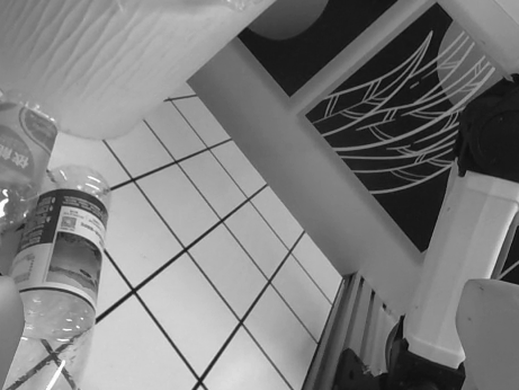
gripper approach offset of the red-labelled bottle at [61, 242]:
180 millimetres
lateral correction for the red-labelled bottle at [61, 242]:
left: 125 millimetres
